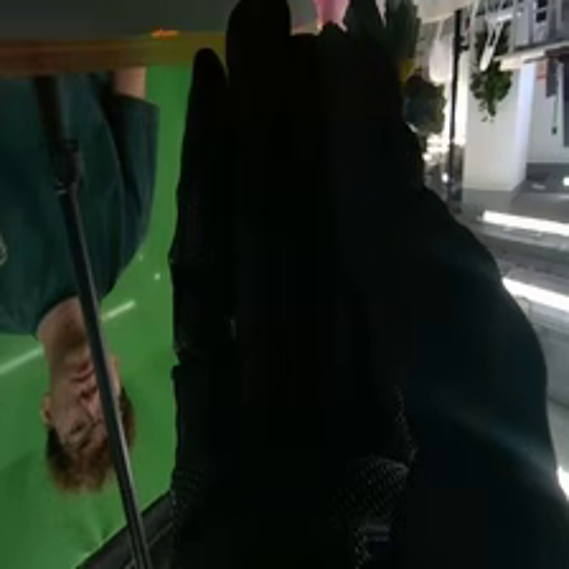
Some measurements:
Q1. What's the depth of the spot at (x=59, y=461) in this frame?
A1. Roughly 735 mm.

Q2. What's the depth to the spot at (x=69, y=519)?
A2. Roughly 1205 mm.

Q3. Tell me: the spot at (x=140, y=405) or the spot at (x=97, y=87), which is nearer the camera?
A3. The spot at (x=97, y=87).

